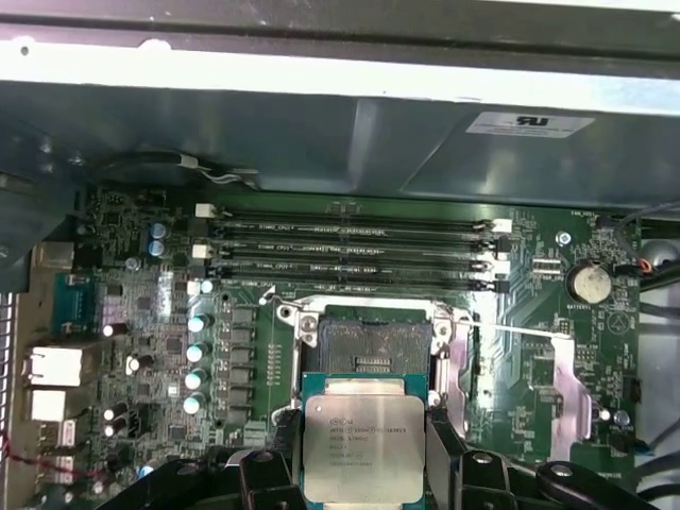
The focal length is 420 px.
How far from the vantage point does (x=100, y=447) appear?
8.56 inches

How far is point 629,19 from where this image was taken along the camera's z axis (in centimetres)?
7.4

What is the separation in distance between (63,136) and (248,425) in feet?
0.520

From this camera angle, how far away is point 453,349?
216 millimetres

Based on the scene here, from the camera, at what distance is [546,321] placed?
0.226m

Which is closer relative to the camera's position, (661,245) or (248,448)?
(248,448)

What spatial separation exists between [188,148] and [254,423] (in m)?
0.142

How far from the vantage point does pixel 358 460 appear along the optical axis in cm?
14.9

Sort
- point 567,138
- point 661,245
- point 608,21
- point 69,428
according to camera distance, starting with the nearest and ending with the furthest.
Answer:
point 608,21 < point 567,138 < point 69,428 < point 661,245

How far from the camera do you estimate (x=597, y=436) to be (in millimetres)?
224

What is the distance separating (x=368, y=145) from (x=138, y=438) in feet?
0.626

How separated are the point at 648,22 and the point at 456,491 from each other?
0.106 meters

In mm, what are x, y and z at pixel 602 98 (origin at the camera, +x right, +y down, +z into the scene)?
(48, -29, 75)

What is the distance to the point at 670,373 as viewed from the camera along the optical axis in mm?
240

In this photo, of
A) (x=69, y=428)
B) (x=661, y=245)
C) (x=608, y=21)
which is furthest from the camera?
(x=661, y=245)

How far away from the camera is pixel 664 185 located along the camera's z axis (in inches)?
6.89

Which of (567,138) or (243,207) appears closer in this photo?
(567,138)

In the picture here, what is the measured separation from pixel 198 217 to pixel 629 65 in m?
0.184

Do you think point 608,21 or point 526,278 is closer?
point 608,21

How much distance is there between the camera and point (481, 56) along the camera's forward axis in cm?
7.5

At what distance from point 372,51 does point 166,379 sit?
20.3 centimetres

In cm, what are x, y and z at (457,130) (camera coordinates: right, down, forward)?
(3.5, -3.8, 12.3)

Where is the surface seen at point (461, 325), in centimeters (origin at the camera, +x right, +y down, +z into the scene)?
(6.2, 3.3, 21.3)
